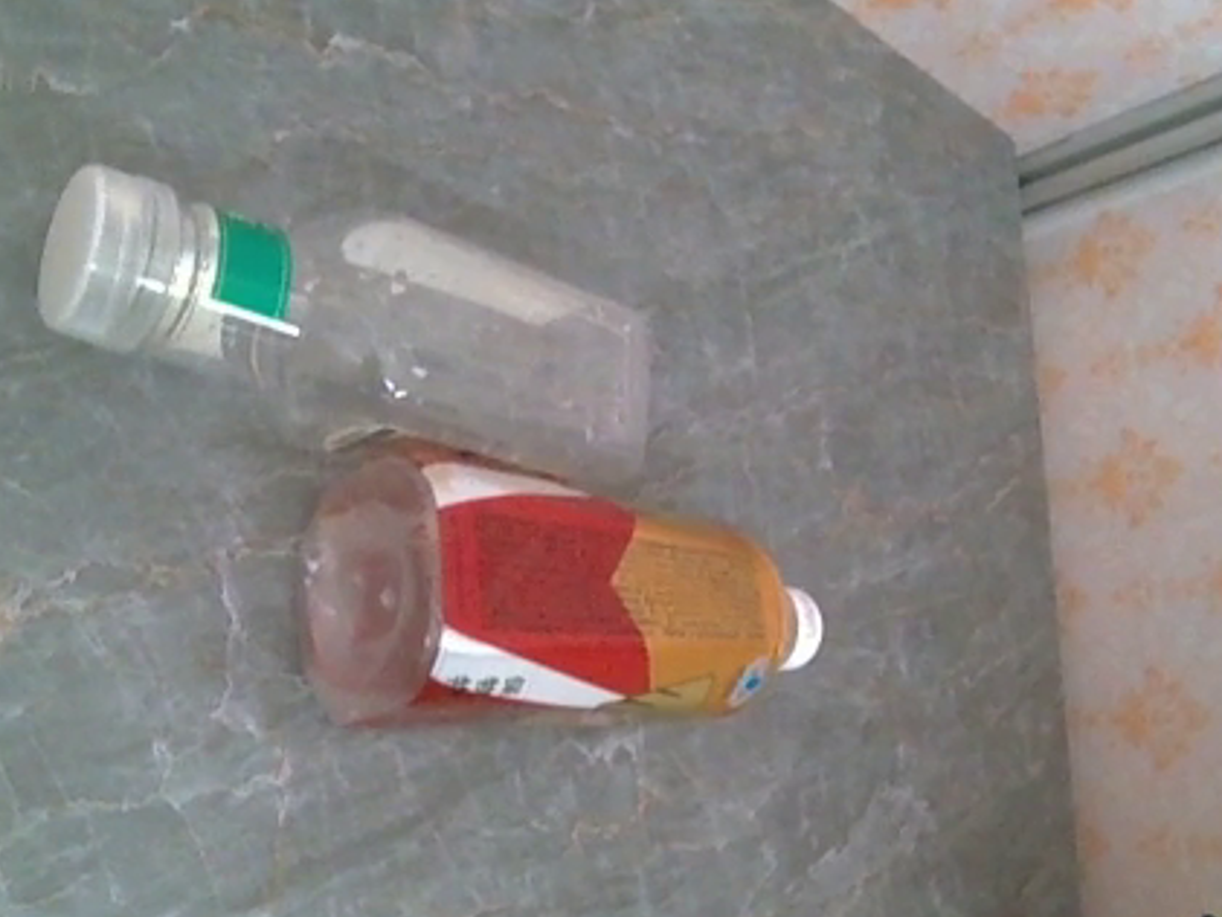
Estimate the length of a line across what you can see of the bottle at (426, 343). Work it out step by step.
Real size ≈ 16.4 cm
Endpoints: (38, 277), (647, 381)
Apparent size = √((647 - 38)² + (381 - 277)²) = 618 px
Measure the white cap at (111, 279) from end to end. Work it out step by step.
Real size ≈ 3.9 cm
Endpoints: (93, 344), (141, 177)
Apparent size = √((141 - 93)² + (344 - 177)²) = 174 px
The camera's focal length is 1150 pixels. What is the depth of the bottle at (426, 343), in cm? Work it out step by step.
Depth = focal length × real size / apparent size = 1150 × 16.4 / 618 = 30.5 cm
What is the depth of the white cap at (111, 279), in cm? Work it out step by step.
Depth = focal length × real size / apparent size = 1150 × 3.9 / 174 = 25.8 cm
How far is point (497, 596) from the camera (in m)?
0.283
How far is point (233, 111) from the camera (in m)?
0.326
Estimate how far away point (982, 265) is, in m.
0.645
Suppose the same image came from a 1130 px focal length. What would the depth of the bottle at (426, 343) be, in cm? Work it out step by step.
Depth = focal length × real size / apparent size = 1130 × 16.4 / 618 = 30.0 cm
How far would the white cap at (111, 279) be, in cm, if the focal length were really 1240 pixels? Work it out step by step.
Depth = focal length × real size / apparent size = 1240 × 3.9 / 174 = 27.8 cm
